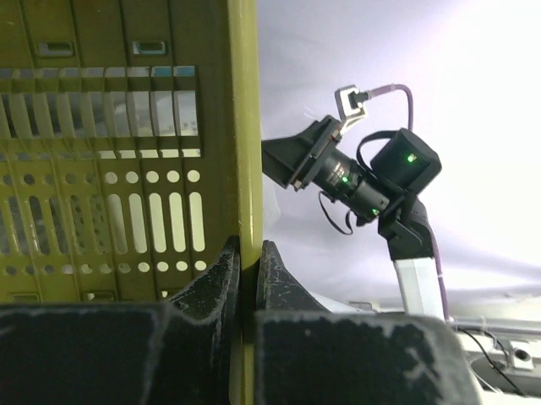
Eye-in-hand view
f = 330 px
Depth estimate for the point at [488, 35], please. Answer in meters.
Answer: Roughly 0.616 metres.
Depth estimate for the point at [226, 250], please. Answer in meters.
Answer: Roughly 0.121 metres.
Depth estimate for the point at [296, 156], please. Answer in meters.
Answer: Roughly 0.384 metres.
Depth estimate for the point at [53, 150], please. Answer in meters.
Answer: Roughly 0.187 metres.
